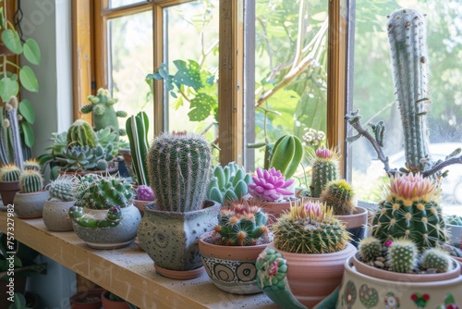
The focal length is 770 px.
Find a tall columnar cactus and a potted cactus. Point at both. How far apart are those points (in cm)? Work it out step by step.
Tall columnar cactus: at (179, 170), depth ≈ 132.7 cm
Potted cactus: at (178, 204), depth ≈ 135.5 cm
Offset in the image plane ≈ 6.0 cm
Depth offset = 135.5 - 132.7 = 2.8 cm
Distance = √(offset in the image plane² + depth offset²) = √(6.0² + 2.8²) = 6.6 cm
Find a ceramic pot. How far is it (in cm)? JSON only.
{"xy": [176, 239], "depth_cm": 132.0}
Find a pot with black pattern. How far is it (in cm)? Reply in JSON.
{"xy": [231, 265], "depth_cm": 123.6}
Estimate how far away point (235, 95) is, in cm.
176.3
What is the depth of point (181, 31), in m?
2.003
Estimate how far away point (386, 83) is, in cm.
152.6
